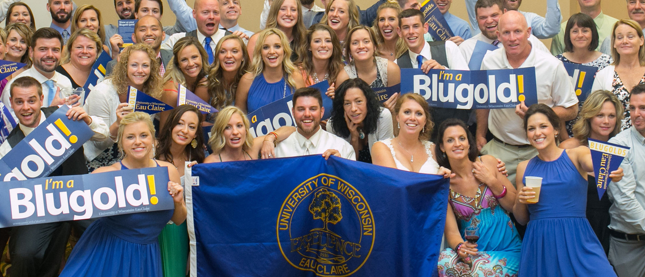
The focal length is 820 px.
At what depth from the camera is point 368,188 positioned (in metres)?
4.52

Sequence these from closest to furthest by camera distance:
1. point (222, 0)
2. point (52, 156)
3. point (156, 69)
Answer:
point (52, 156), point (156, 69), point (222, 0)

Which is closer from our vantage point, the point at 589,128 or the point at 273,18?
the point at 589,128

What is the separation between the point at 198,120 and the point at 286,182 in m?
0.65

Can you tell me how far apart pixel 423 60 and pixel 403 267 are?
5.13ft

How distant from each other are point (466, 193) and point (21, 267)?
2508 mm

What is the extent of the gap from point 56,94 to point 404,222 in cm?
238

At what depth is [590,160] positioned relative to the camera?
451 cm

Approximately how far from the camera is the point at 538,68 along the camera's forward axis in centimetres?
522

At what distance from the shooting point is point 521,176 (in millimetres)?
4624

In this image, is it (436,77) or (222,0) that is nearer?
(436,77)

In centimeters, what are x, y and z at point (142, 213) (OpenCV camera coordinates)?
(-95, 40, 430)

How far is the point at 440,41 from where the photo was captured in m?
6.08

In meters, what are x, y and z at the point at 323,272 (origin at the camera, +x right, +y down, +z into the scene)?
(0.00, 0.77, 4.68)

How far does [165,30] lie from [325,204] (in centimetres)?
323

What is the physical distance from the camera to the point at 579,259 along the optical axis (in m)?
4.35

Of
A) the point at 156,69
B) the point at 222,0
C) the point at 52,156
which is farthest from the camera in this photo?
the point at 222,0

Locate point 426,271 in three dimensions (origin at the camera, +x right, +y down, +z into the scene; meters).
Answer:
(0.57, 0.73, 4.50)

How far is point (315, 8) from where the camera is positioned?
678cm

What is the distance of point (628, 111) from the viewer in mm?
5176

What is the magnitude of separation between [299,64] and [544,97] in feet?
5.34

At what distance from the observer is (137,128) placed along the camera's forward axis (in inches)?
172

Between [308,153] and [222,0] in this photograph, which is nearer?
[308,153]
